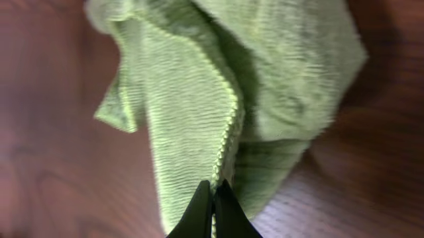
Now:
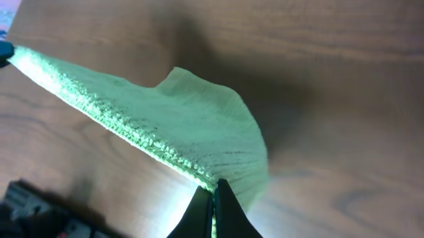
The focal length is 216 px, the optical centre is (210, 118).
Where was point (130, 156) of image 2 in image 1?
[64, 227]
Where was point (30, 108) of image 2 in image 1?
out of view
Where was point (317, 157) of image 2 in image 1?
out of view
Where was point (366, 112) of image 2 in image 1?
out of view
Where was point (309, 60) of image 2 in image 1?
out of view
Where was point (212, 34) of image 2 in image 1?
out of view
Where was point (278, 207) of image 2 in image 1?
out of view
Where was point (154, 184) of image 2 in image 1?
out of view
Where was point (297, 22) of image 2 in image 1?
out of view
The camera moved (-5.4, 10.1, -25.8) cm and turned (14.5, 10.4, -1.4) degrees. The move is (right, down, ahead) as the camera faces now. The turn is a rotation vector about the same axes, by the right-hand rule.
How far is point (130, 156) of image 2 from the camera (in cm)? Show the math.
In image 1: (64, 227)
Lens distortion: small
Corrected for the turn = (64, 227) rotated by (-14.5, -10.4, 1.4) degrees = (-49, 333)
Parallax in x = -49 - 130 = -179 px
Pixels from centre = -49 - 210 = -259 px
Depth = (focal length * move right - pixels from centre * move ahead) / parallax = (216 * (-5.4) - (-259) * (-25.8)) / (-179) = (-1166.4 - 6682.2) / (-179) = -7848.6 / (-179) = 43.8 cm
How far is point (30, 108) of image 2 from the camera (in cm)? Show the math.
In image 1: out of view, so can't triangulate
Estimated depth: about 59.1 cm
